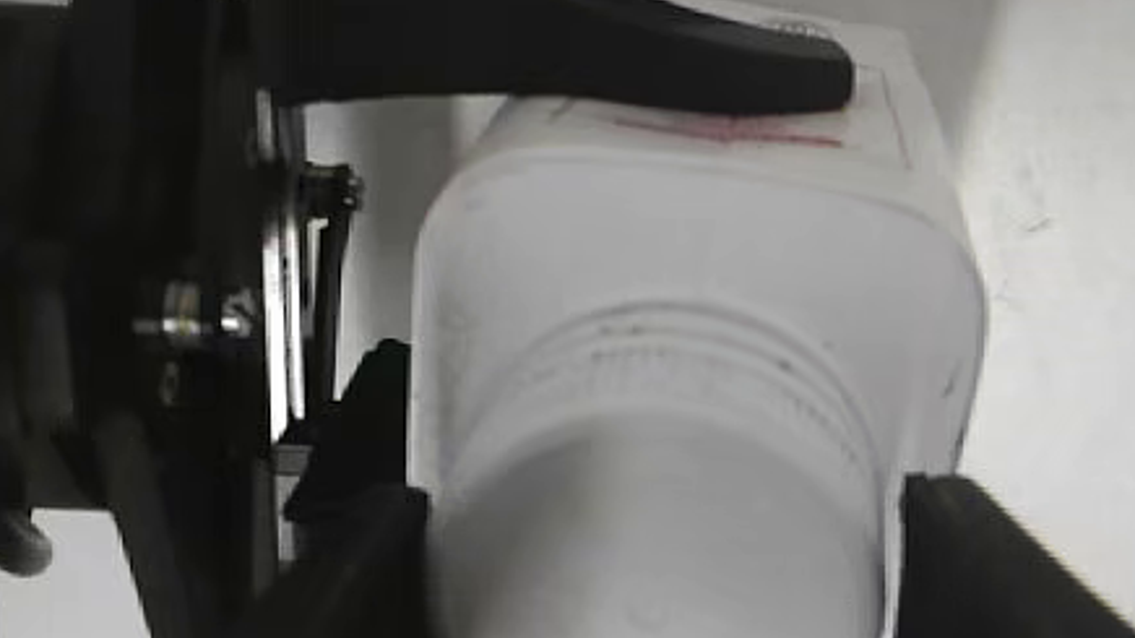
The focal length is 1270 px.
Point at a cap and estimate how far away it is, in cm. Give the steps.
Location: (654, 605)
Opposite edges: (433, 595), (881, 595)
Span in the image = 881 − 433 = 448 px
Actual span ≈ 3.8 cm
Distance from the camera = focal length × actual span ÷ span in the image = 1270 × 3.8 ÷ 448 = 10.8 cm
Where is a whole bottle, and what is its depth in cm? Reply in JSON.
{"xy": [701, 360], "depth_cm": 10.9}
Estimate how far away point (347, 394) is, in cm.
19.0
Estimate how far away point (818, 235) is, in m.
0.123
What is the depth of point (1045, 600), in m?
0.093
